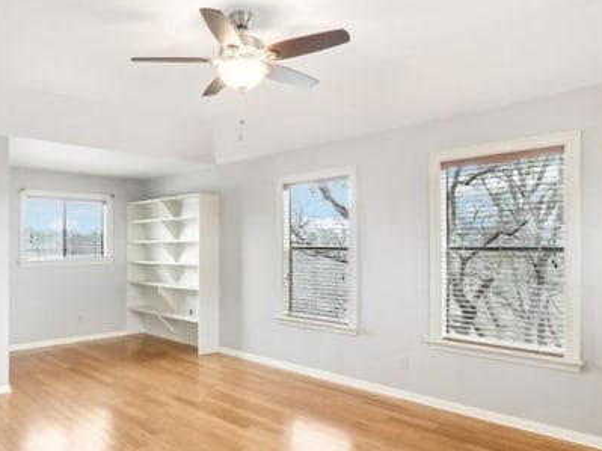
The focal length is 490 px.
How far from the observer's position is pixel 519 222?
389 centimetres

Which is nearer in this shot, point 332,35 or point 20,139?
point 332,35

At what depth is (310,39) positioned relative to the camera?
2560mm

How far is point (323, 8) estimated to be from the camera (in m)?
2.84

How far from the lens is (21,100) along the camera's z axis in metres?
3.85

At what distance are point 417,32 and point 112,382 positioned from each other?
13.2ft

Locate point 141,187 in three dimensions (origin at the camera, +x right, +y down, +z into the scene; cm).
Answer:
(-246, -58, 726)

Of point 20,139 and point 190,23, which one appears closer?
point 190,23

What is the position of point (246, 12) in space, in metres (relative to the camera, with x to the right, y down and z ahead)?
(-0.32, -1.18, 2.78)

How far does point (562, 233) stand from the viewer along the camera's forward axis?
3702 millimetres

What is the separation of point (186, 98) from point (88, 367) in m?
3.14

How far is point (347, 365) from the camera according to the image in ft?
15.7

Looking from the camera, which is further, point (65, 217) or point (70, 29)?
point (65, 217)

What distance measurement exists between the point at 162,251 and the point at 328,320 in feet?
9.91

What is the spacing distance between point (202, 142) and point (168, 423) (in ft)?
10.6

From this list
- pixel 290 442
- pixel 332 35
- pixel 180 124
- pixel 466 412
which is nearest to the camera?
pixel 332 35

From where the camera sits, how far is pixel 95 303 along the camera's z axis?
6.64 m

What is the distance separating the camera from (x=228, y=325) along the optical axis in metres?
5.96

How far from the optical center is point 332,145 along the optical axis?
5.00m

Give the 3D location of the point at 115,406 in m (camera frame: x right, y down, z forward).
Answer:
(-1.58, 1.54, 3.88)

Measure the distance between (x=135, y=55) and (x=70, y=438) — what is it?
8.92ft

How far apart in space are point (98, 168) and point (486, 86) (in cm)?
449

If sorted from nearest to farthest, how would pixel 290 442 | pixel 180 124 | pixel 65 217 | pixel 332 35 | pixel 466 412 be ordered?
pixel 332 35 < pixel 290 442 < pixel 466 412 < pixel 180 124 < pixel 65 217
